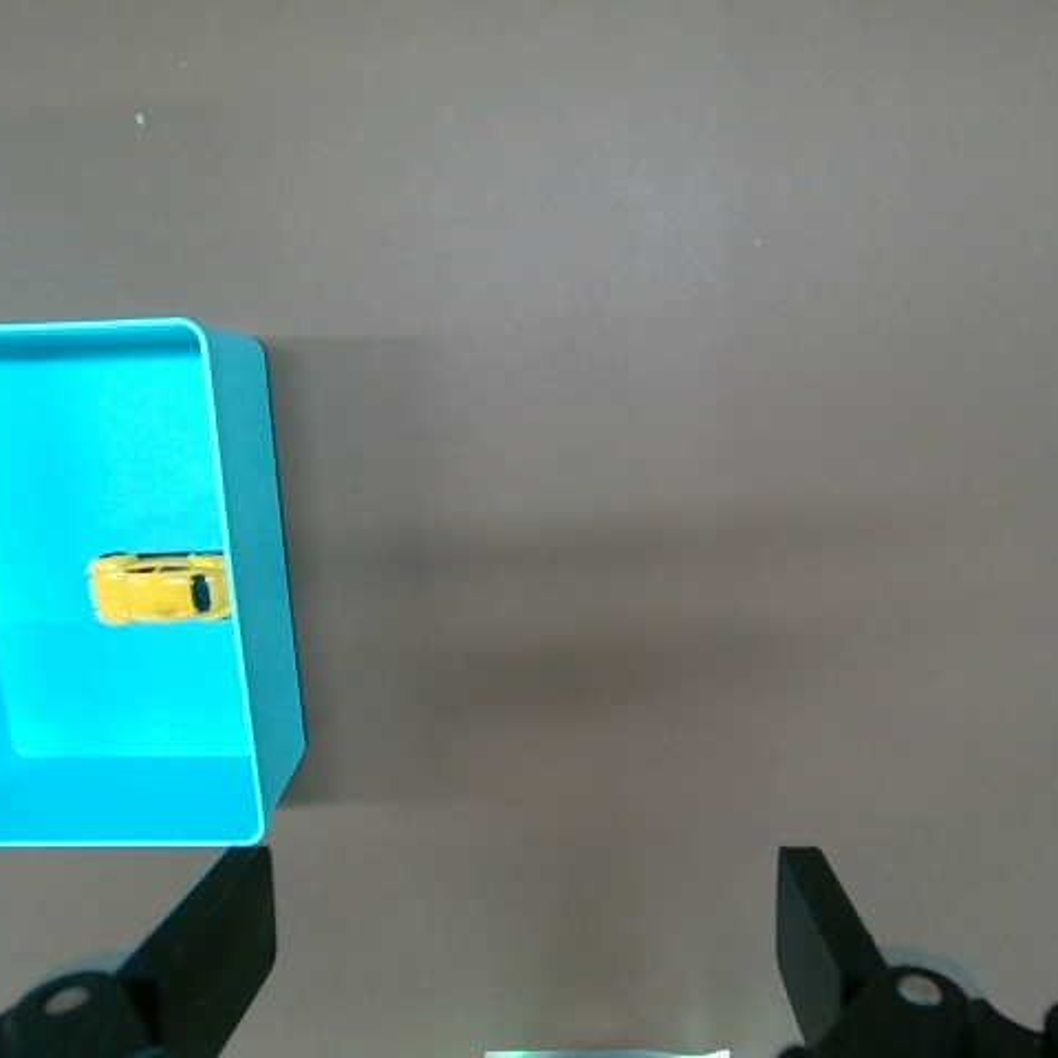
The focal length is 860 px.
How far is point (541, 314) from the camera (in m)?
0.544
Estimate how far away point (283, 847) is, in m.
0.643
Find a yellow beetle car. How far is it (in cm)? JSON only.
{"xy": [137, 585], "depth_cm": 55.6}
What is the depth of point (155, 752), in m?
0.627
